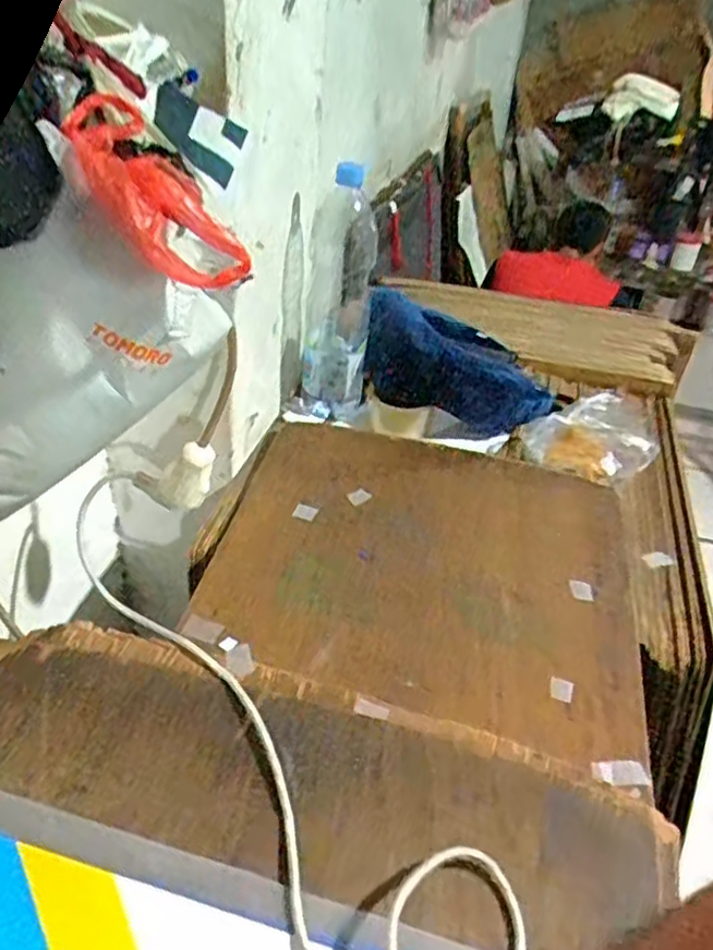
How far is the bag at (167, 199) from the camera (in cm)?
41.3
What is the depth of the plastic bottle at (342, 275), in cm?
99.0
